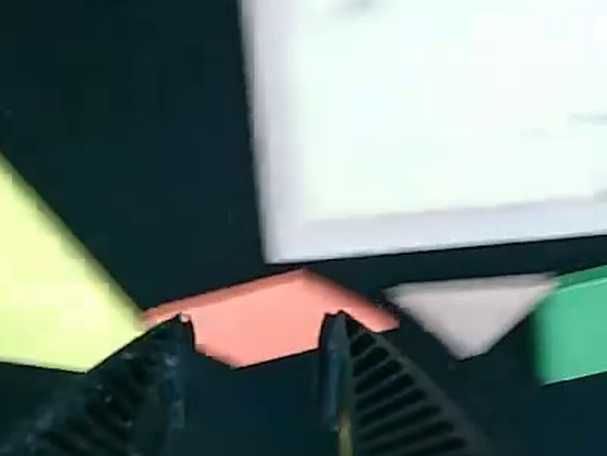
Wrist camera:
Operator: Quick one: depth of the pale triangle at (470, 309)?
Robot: I'd estimate 0.229 m.
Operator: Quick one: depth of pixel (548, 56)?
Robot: I'd estimate 0.204 m.
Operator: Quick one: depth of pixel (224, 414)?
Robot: I'd estimate 0.234 m.
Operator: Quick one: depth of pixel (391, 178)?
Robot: I'd estimate 0.207 m.
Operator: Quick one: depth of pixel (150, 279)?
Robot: I'd estimate 0.207 m.
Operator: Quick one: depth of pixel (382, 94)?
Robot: I'd estimate 0.197 m.
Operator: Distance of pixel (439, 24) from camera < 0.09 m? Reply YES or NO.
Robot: NO
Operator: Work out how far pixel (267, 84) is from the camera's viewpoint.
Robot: Approximately 0.187 m.
